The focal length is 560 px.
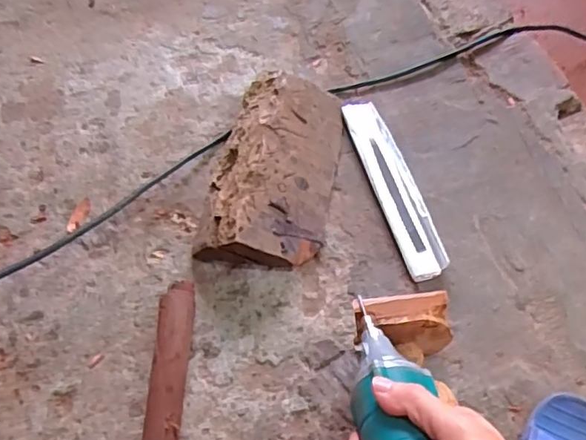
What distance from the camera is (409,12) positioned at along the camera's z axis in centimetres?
68.3

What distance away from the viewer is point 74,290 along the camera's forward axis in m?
0.526

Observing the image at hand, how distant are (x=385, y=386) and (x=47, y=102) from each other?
1.687 feet

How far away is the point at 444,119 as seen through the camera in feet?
2.016

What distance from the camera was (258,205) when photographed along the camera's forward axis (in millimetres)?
520

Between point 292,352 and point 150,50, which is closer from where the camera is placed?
point 292,352

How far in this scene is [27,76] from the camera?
0.669m

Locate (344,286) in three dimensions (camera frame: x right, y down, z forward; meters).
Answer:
(0.049, 0.062, 0.529)

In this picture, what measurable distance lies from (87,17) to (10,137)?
7.90 inches

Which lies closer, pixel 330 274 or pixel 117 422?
pixel 117 422

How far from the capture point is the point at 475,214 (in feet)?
1.841

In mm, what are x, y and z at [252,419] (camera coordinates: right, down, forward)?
(-34, 168, 472)

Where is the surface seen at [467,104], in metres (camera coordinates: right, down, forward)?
(0.192, -0.127, 0.620)

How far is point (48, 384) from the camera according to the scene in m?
0.481

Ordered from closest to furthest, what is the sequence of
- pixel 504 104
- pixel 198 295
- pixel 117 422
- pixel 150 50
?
pixel 117 422, pixel 198 295, pixel 504 104, pixel 150 50

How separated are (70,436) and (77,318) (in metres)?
0.102

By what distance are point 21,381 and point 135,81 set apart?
35.4cm

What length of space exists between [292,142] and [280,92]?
0.060 meters

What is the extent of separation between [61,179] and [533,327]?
0.489 metres

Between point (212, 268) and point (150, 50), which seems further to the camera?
point (150, 50)

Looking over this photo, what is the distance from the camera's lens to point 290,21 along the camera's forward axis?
2.333 ft

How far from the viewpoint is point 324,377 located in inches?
19.18

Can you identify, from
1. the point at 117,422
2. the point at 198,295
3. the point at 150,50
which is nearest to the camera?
the point at 117,422
